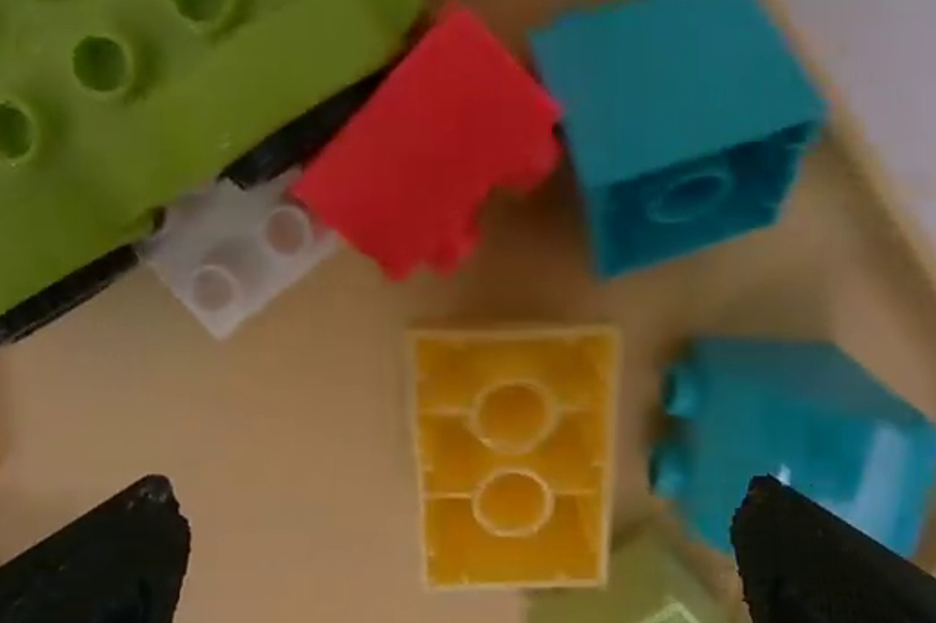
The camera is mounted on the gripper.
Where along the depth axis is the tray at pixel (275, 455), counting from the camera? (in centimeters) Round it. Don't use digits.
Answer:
fourteen centimetres
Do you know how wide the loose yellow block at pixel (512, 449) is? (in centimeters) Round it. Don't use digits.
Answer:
three centimetres
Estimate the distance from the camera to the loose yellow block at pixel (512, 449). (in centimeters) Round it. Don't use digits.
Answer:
eleven centimetres
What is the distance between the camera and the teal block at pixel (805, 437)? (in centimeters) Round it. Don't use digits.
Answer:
eleven centimetres
